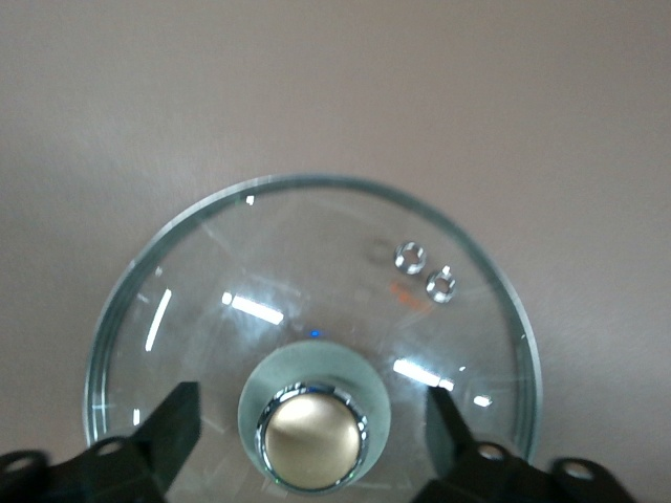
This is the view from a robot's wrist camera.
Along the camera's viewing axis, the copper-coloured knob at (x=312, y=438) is 160 mm out.
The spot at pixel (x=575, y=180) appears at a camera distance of 229 mm.
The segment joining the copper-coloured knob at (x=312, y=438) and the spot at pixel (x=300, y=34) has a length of 208 mm.
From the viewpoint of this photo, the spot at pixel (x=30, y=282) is 217 mm away.
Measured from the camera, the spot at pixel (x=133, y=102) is 222 mm away.
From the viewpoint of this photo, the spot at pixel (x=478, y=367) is 223 mm away.
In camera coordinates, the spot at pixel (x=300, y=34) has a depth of 226 mm.
